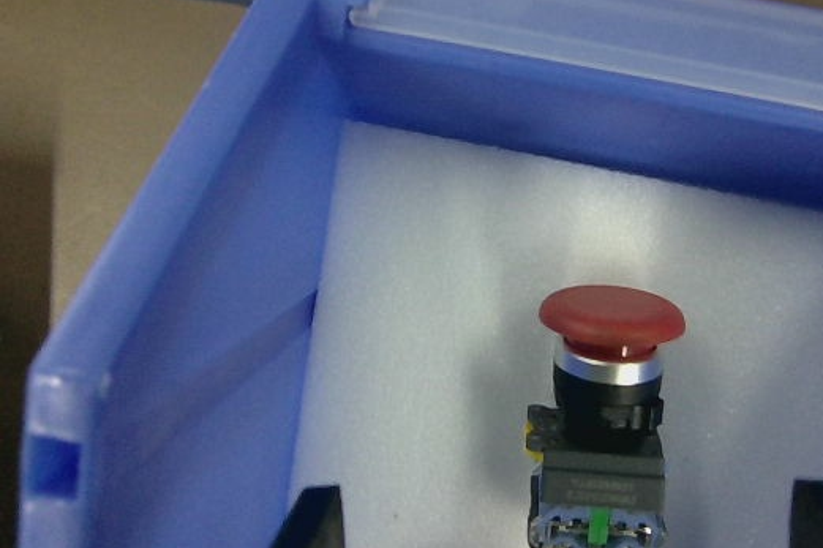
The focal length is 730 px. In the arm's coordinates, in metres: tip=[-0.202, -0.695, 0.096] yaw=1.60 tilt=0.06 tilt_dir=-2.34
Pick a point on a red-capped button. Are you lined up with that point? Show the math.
Red-capped button: at (605, 322)
Going straight down, the gripper lands at: (559, 454)
Error right in the image ≈ 0.012 m
Error up in the image ≈ 0.034 m
Image right, in the arm's axes = (cos(yaw), sin(yaw)) = (cos(1.60), sin(1.60)) = (-0.029, 1.000)
Image up, in the arm's axes = (-sin(yaw), cos(yaw)) = (-1.000, -0.029)
Move = error right × image right + error up × image up = 0.012 × (-0.029, 1.000) + 0.034 × (-1.000, -0.029) = (-0.034, 0.011) m
New position = tip + move = (-0.202, -0.695) + (-0.034, 0.011) = (-0.236, -0.684) m
Length of the move = √((-0.034)² + 0.011²) = 0.036 m
Lined up (within 0.02 m)? 0.036 ≥ 0.02, so no
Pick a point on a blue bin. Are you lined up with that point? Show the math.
Blue bin: at (166, 382)
Going straight down, the gripper lands at: (559, 454)
Error right in the image ≈ -0.073 m
Error up in the image ≈ 0.034 m
Image right, in the arm's axes = (cos(yaw), sin(yaw)) = (cos(1.60), sin(1.60)) = (-0.029, 1.000)
Image up, in the arm's axes = (-sin(yaw), cos(yaw)) = (-1.000, -0.029)
Move = error right × image right + error up × image up = -0.073 × (-0.029, 1.000) + 0.034 × (-1.000, -0.029) = (-0.032, -0.074) m
New position = tip + move = (-0.202, -0.695) + (-0.032, -0.074) = (-0.234, -0.769) m
Length of the move = √((-0.032)² + (-0.074)²) = 0.081 m
Lined up (within 0.02 m)? 0.081 ≥ 0.02, so no
